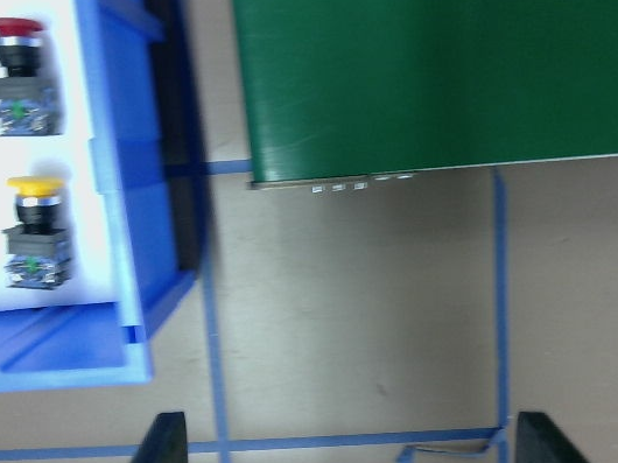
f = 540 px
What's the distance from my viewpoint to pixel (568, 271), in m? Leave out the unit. 0.438
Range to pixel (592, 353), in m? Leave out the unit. 0.449
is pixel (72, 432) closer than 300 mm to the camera No
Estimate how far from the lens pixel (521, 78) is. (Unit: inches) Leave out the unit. 13.7
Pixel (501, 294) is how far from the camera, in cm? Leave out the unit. 44.2
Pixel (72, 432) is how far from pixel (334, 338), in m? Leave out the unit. 0.238
